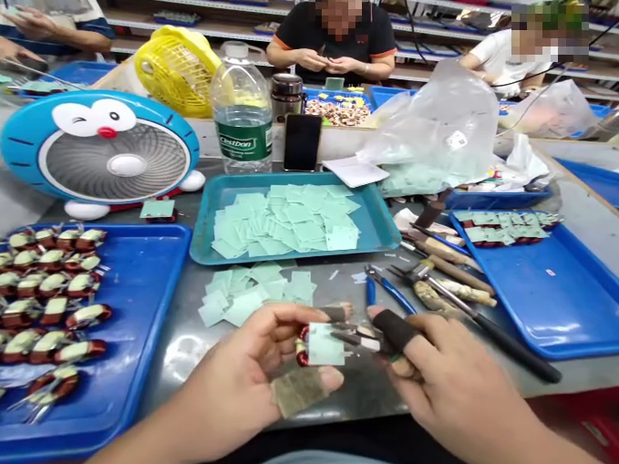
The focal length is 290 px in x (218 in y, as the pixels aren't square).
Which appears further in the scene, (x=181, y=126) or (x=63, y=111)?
(x=181, y=126)

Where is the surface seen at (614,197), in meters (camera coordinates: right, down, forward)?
(0.872, -0.130, 0.765)

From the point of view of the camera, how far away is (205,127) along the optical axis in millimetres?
575

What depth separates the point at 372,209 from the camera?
0.56 metres

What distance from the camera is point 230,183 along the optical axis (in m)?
0.59

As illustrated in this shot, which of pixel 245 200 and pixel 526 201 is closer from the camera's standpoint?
pixel 245 200

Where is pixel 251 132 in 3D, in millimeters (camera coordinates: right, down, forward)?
(-105, -240, 496)

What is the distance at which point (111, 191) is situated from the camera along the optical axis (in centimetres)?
46.4

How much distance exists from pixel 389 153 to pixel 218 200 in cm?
34.3

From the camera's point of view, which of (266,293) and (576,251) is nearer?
(266,293)

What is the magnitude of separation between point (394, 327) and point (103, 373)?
13.73 inches

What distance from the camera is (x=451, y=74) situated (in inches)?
16.39

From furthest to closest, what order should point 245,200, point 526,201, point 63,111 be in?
point 526,201 → point 245,200 → point 63,111

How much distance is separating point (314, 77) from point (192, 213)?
1.46 meters

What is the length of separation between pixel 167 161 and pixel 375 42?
111.6 cm

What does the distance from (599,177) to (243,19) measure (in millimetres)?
2243

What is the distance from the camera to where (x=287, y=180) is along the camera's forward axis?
1.980 feet

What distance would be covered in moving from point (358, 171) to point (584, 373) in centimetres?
53.7

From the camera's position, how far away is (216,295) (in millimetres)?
445

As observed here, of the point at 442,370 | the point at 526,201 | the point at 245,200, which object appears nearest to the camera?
the point at 442,370

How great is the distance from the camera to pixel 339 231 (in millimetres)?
515

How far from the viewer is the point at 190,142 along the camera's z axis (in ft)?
1.55

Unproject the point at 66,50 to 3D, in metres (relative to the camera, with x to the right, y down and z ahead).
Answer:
(-0.870, -0.862, 0.954)
